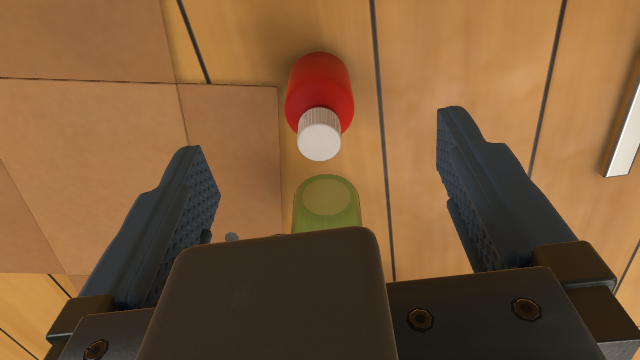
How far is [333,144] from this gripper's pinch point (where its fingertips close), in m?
0.013

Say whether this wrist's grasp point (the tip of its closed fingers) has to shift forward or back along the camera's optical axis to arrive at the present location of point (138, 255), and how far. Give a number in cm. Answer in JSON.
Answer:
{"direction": "back", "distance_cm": 5.1}

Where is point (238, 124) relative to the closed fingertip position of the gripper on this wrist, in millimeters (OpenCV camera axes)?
(-52, -25, 82)

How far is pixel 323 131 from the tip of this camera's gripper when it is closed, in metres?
0.012

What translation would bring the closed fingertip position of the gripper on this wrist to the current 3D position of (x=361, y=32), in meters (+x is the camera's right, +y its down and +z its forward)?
(0.023, -0.071, 0.051)

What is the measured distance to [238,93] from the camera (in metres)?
0.228

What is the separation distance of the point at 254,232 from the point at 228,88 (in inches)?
4.75

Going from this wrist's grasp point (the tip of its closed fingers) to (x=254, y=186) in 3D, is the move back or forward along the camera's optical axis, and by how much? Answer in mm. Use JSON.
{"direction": "forward", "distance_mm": 113}

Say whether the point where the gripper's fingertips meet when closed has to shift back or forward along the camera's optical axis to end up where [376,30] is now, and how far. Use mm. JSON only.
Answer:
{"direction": "forward", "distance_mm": 50}

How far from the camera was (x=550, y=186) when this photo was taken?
274mm

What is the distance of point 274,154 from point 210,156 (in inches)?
1.71

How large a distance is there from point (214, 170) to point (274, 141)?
4.9 centimetres

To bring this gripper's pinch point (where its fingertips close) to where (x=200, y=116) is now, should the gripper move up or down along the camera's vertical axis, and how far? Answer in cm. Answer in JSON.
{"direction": "up", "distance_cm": 3.0}

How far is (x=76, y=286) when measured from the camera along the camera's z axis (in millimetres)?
339

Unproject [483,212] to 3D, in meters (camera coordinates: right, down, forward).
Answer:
(0.043, 0.009, 0.099)

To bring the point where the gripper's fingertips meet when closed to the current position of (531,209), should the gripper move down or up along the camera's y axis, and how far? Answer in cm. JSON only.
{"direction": "down", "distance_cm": 1.8}

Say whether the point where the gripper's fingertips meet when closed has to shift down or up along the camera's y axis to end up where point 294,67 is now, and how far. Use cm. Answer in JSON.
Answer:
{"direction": "up", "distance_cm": 5.2}

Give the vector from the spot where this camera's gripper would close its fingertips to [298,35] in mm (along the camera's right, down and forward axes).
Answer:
(-12, -70, 52)

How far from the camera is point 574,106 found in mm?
235

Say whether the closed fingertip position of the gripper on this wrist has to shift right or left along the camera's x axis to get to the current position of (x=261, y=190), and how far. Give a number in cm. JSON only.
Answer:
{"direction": "left", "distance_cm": 4.2}
